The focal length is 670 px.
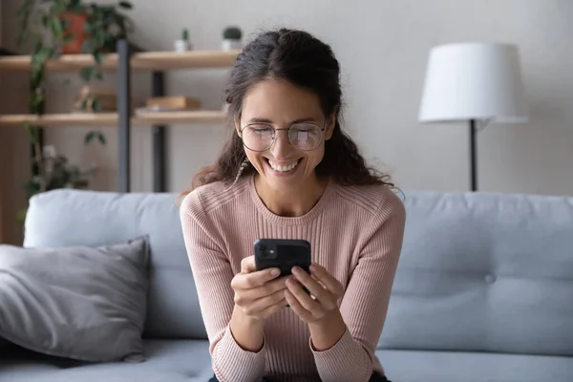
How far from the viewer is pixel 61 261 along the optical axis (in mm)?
1622

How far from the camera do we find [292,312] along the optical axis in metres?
1.19

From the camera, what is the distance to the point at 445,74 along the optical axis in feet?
7.73

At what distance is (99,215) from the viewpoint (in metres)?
1.79

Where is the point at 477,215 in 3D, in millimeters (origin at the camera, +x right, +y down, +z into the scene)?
(471, 60, 1657)

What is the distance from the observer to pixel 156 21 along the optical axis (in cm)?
290

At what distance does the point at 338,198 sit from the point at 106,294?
0.70 metres

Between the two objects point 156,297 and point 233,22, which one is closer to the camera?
point 156,297

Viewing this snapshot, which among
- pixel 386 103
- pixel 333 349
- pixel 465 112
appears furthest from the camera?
pixel 386 103

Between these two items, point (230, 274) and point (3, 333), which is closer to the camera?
point (230, 274)

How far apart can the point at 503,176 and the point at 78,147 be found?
182cm

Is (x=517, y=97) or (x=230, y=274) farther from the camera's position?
(x=517, y=97)

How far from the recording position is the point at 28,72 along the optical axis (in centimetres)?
295

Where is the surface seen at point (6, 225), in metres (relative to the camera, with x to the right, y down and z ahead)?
(-1.25, 0.16, 3.01)

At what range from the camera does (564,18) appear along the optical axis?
2637 mm

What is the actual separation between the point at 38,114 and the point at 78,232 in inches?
46.6

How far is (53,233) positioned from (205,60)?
1123 millimetres

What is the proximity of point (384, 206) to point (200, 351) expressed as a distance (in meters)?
0.69

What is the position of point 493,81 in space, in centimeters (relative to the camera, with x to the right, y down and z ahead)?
(71, -37, 230)

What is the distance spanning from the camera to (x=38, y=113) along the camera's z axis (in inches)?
109

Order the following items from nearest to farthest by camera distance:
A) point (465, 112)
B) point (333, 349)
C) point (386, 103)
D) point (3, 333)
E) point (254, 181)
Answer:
point (333, 349), point (254, 181), point (3, 333), point (465, 112), point (386, 103)

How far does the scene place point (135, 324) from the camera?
1625 mm

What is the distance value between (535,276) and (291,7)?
164 cm
